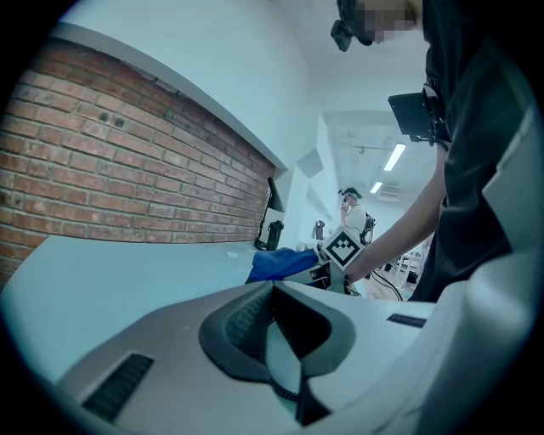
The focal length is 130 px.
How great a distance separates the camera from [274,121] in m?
0.784

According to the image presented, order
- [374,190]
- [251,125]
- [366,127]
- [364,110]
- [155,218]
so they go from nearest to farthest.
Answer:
[155,218]
[251,125]
[364,110]
[366,127]
[374,190]

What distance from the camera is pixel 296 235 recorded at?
51.95 inches

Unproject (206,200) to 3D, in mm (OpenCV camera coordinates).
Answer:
(-356, -91, 641)

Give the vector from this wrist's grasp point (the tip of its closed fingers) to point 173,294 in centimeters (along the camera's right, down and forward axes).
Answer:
(-24.5, 13.4, 12.6)

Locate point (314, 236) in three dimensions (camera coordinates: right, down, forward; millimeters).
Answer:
(885, 422, 2647)

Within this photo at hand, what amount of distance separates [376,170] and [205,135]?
15.834 ft

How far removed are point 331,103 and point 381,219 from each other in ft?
17.055

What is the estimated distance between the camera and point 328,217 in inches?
135.88

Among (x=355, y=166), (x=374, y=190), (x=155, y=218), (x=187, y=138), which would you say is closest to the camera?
(x=155, y=218)

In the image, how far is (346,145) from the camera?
2.812 metres

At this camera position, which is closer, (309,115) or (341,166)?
(309,115)

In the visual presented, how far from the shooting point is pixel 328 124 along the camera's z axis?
1231 mm

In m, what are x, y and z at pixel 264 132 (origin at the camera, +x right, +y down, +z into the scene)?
(-0.049, -0.533, 0.727)

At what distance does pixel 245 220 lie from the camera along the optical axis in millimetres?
928

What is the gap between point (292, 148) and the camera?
1.058 m

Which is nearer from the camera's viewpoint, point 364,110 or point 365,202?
point 364,110

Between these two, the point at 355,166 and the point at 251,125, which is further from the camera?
the point at 355,166

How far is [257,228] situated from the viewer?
1063mm

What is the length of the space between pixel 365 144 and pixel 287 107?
2.856 metres

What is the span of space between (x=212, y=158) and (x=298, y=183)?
805mm

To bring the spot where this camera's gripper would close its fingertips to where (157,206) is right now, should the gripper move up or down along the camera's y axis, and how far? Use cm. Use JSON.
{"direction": "up", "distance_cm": 10.0}

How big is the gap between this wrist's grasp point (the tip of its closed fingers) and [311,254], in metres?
0.198

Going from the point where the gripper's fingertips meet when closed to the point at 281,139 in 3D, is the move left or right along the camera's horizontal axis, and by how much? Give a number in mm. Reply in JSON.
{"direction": "right", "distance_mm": 62}

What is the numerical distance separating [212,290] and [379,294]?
10.988 feet

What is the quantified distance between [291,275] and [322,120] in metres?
1.494

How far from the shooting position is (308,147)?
1021 millimetres
